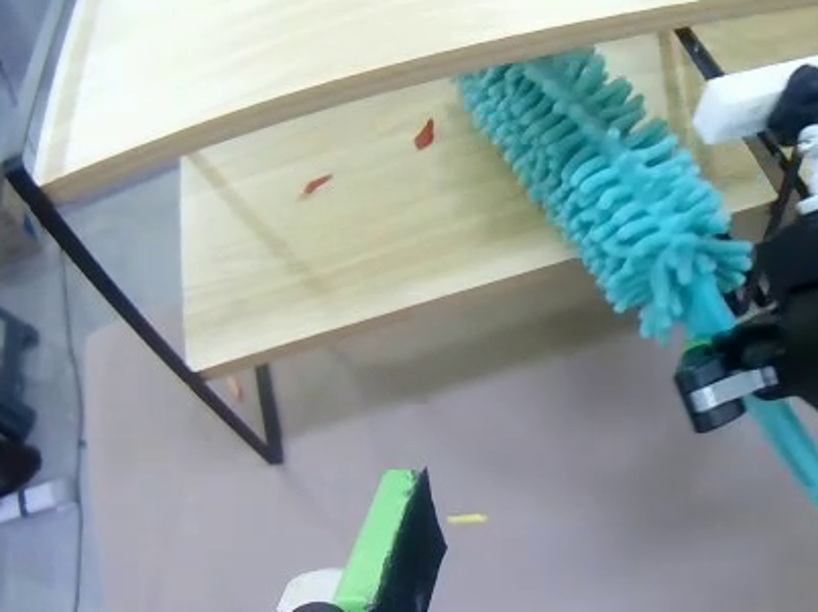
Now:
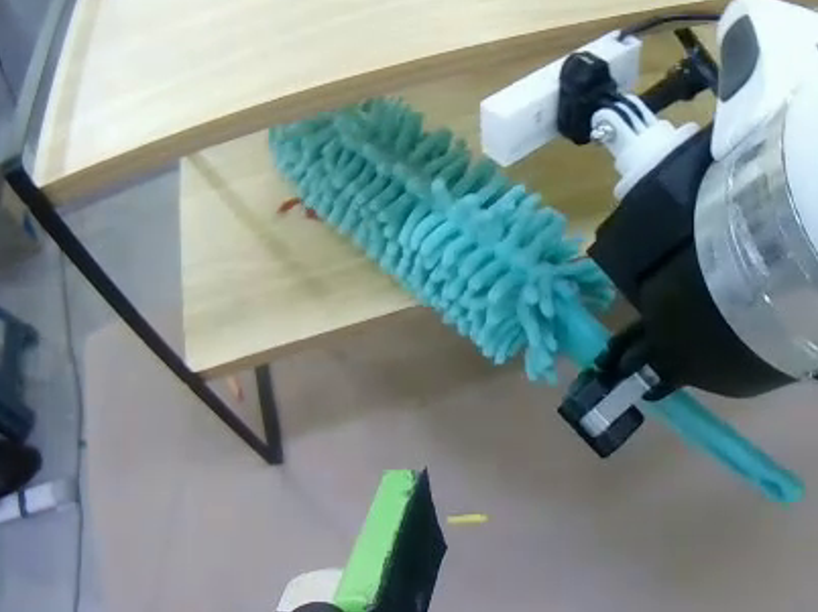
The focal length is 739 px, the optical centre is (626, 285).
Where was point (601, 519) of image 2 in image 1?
[602, 519]
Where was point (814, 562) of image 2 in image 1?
[815, 561]
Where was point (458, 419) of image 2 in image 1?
[459, 419]
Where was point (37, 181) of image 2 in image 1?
[38, 180]
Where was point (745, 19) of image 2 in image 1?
moved
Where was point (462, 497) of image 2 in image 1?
[464, 496]
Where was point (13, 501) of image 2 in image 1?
[13, 501]
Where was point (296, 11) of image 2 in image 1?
[298, 10]
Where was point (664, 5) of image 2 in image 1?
[666, 4]
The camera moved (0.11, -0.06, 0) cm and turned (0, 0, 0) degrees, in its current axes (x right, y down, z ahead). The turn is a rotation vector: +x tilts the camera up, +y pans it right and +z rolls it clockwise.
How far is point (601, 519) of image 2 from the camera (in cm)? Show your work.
Same point in image 1: (602, 519)
Lens distortion: too large to triangulate
Depth ≈ 52.6 cm
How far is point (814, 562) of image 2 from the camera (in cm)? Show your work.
Same point in image 1: (815, 561)
Lens distortion: too large to triangulate
Depth ≈ 51.7 cm
